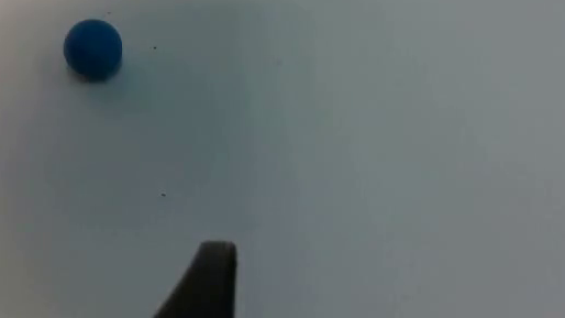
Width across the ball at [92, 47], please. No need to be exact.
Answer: About 4 centimeters.
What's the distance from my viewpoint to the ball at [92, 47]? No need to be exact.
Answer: About 48 centimeters.
